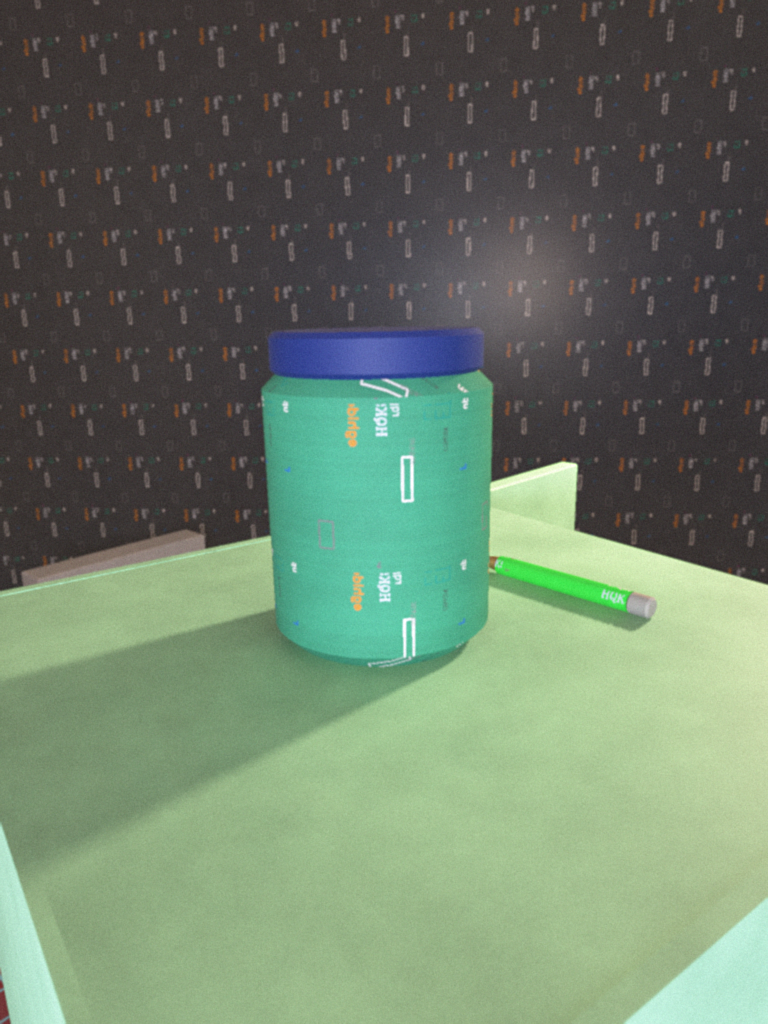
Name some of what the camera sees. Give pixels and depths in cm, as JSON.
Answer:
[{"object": "jar", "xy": [379, 490], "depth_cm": 23.9}]

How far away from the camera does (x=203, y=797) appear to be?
0.631 feet

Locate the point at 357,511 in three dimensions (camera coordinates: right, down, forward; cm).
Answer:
(-0.9, 0.0, 24.1)

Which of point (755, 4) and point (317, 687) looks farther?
point (755, 4)

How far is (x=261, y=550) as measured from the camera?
39.3cm

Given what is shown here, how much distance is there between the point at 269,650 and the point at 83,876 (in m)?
0.117

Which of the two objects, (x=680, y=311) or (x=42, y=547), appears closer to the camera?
(x=680, y=311)

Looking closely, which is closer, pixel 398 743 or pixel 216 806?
pixel 216 806

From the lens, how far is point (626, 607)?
0.300 m

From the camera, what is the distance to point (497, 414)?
2.636 m

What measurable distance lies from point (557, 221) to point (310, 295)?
0.871 metres

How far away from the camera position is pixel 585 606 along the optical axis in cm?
31.1

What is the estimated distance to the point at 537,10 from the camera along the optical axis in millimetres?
2297

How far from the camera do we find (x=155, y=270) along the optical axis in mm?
2634

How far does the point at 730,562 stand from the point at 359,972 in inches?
111.91

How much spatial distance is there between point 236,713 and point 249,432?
2586 millimetres

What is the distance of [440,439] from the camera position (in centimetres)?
24.0

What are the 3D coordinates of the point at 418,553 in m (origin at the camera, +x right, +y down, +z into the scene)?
(0.012, 0.014, 0.246)
